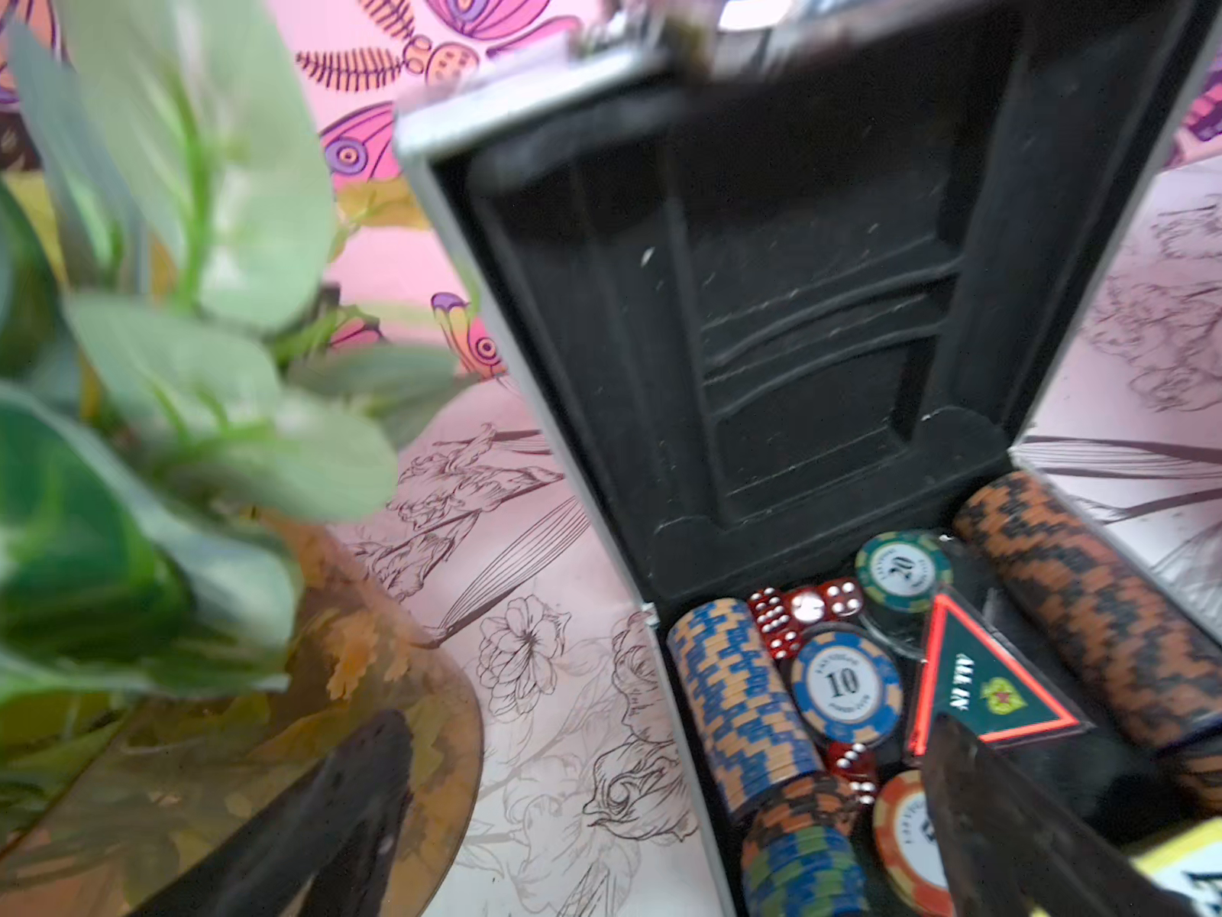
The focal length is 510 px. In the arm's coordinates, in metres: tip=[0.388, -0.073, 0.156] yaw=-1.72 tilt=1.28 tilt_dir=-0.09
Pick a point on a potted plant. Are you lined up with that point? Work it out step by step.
Potted plant: pixel (116, 399)
Where the gripper would land, going straight down: (742, 865)
Error right in the picture ≈ -0.053 m
Error up in the picture ≈ 0.016 m
Picture right, in the arm's axes = (cos(yaw), sin(yaw)) = (cos(-1.72), sin(-1.72)) = (-0.149, -0.989)
Picture up, in the arm's axes = (-sin(yaw), cos(yaw)) = (0.989, -0.149)
Move = error right × picture right + error up × picture up = -0.053 × (-0.149, -0.989) + 0.016 × (0.989, -0.149) = (0.024, 0.050) m
Goal = tip + move = (0.388, -0.073) + (0.024, 0.050) = (0.412, -0.023) m
Length of the move = √(0.024² + 0.050²) = 0.055 m
Lined up (within 0.02 m)? 0.055 ≥ 0.02, so no
